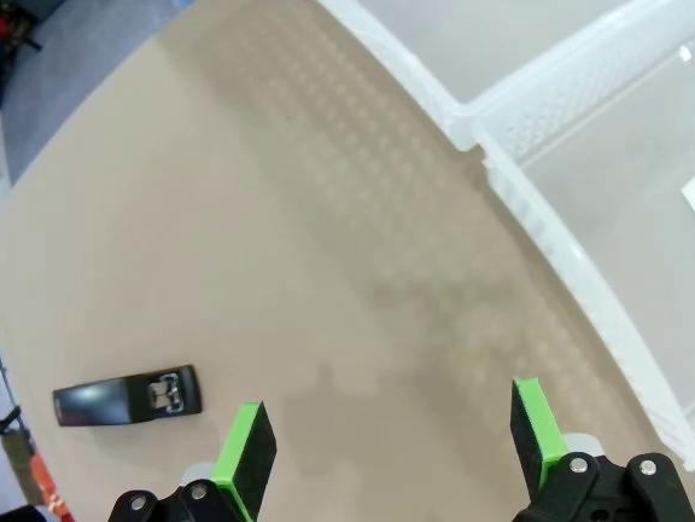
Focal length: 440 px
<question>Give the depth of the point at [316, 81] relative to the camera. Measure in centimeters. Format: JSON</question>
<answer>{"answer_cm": 28.2}</answer>
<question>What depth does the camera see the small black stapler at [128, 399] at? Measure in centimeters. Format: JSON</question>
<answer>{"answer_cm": 21.7}</answer>
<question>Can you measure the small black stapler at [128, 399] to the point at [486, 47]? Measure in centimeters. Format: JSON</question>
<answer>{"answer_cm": 30.8}</answer>
